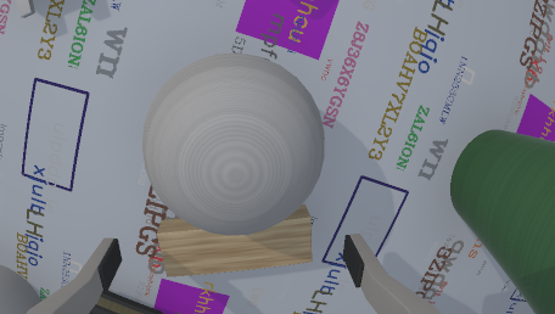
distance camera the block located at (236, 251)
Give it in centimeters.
About 16.9 centimeters.
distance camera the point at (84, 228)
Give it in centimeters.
About 17.1 centimeters.
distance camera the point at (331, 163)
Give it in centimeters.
About 17.8 centimeters.
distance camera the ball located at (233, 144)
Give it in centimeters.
About 10.1 centimeters.
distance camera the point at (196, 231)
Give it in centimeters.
About 16.3 centimeters.
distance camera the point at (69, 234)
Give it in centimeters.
About 17.1 centimeters.
